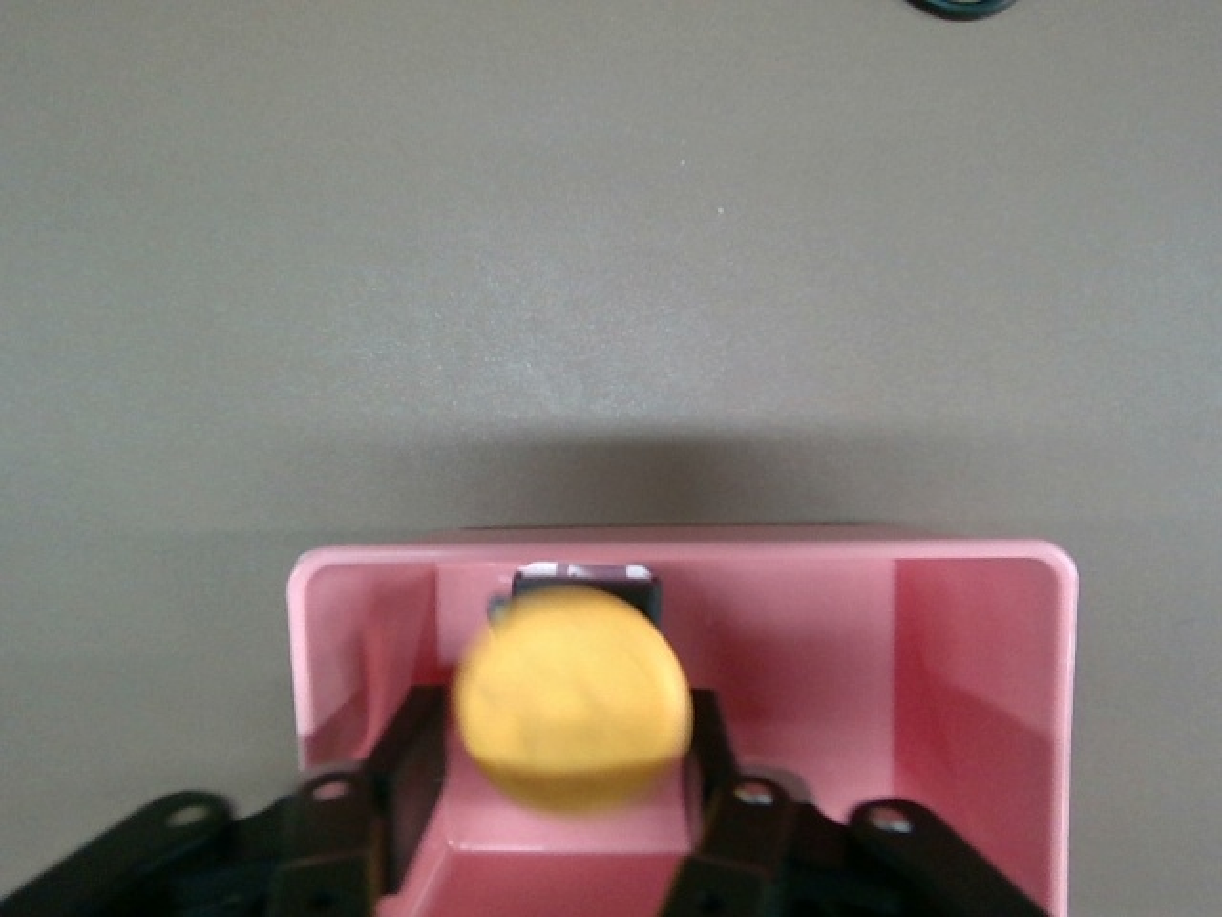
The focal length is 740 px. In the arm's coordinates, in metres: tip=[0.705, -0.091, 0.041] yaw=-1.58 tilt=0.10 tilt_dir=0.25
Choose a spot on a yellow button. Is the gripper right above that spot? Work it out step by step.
Yellow button: at (573, 698)
Spot straight below the gripper: (567, 730)
Gap right in the picture ≈ 0.004 m
Gap up in the picture ≈ 0.019 m
Picture right, in the arm's axes = (cos(yaw), sin(yaw)) = (cos(-1.58), sin(-1.58)) = (-0.009, -1.000)
Picture up, in the arm's axes = (-sin(yaw), cos(yaw)) = (1.000, -0.009)
Move = gap right × picture right + gap up × picture up = 0.004 × (-0.009, -1.000) + 0.019 × (1.000, -0.009) = (0.019, -0.004) m
New position = tip + move = (0.705, -0.091) + (0.019, -0.004) = (0.724, -0.095) m
Length of the move = √(0.019² + (-0.004)²) = 0.019 m
Lined up (within 0.02 m)? 0.019 < 0.02, so yes
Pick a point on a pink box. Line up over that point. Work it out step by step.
Pink box: at (955, 650)
Spot straight below the gripper: (567, 730)
Gap right in the picture ≈ 0.091 m
Gap up in the picture ≈ 0.013 m
Picture right, in the arm's axes = (cos(yaw), sin(yaw)) = (cos(-1.58), sin(-1.58)) = (-0.009, -1.000)
Picture up, in the arm's axes = (-sin(yaw), cos(yaw)) = (1.000, -0.009)
Move = gap right × picture right + gap up × picture up = 0.091 × (-0.009, -1.000) + 0.013 × (1.000, -0.009) = (0.012, -0.091) m
New position = tip + move = (0.705, -0.091) + (0.012, -0.091) = (0.717, -0.182) m
Length of the move = √(0.012² + (-0.091)²) = 0.092 m
Lined up already (within 0.02 m)? 0.092 ≥ 0.02, so no
